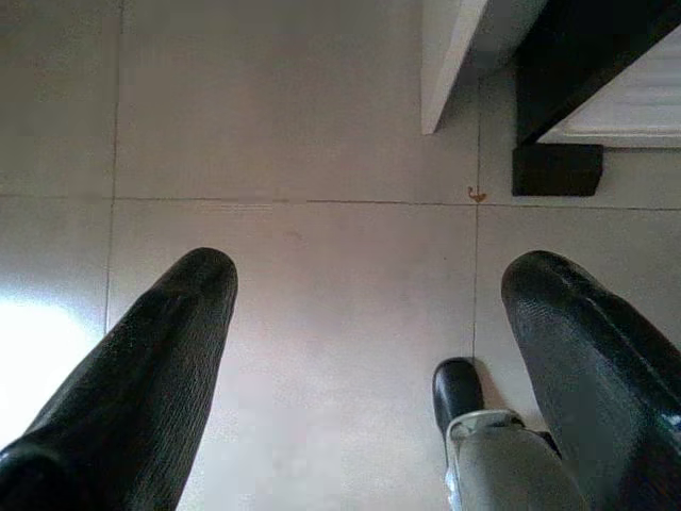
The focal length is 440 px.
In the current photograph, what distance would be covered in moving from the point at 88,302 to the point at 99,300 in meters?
0.018

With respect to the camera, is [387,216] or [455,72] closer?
[455,72]

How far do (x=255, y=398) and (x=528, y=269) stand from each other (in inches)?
24.85

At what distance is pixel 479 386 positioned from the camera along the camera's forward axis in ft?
2.018

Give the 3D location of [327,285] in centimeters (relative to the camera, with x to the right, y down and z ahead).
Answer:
(-2.9, 5.1, 65.9)

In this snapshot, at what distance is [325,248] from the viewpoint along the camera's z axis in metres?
0.662

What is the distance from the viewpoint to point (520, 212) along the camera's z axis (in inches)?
25.38

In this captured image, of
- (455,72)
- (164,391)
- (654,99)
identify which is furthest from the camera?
(654,99)

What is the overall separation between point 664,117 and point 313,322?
0.543 meters

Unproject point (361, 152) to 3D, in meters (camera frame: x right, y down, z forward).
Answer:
(0.023, -0.151, 0.663)

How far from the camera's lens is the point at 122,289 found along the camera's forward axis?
0.679 meters

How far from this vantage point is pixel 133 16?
0.704m

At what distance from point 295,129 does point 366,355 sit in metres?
0.359

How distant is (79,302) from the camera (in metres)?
0.684

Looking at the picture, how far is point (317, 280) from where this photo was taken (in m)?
0.660

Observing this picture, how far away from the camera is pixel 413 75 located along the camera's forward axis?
0.659 m

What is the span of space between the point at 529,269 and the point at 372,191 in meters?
0.575

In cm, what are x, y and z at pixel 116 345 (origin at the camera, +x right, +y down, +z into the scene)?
(-3.4, 1.4, 6.5)

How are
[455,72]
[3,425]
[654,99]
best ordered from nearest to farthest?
[455,72] → [654,99] → [3,425]

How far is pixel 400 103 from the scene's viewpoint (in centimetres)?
66.1

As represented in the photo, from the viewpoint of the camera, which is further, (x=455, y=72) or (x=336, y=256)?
(x=336, y=256)

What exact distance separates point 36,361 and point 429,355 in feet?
2.020

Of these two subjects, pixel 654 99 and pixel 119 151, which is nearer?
pixel 654 99
